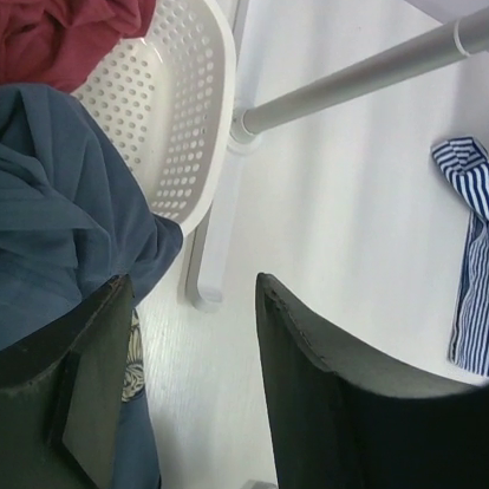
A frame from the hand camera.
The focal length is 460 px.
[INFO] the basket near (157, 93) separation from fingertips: 34 cm
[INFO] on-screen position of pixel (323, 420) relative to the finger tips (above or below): below
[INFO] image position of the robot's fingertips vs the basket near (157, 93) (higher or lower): lower
